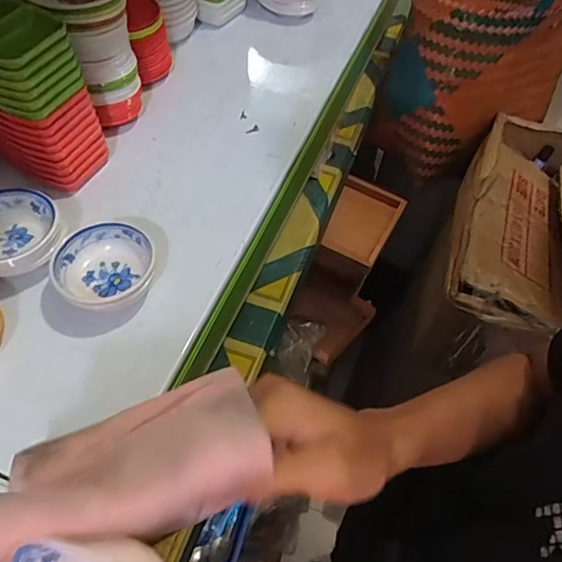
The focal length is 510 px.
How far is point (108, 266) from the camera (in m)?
0.444
